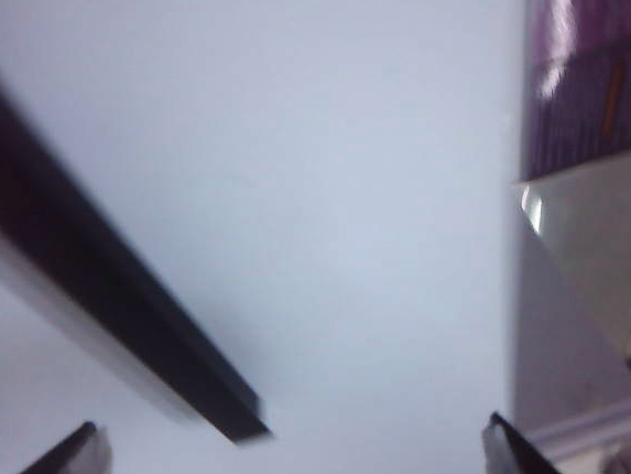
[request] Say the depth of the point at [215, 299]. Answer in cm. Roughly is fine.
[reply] 14 centimetres.
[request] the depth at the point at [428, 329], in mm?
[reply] Estimated at 165 millimetres.
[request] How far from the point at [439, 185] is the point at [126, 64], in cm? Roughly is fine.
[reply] approx 8 centimetres
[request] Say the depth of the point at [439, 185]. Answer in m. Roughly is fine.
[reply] Maybe 0.12 metres.
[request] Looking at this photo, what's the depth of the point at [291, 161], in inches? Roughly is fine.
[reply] Close to 5 inches.
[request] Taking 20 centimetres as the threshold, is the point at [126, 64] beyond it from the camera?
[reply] No.
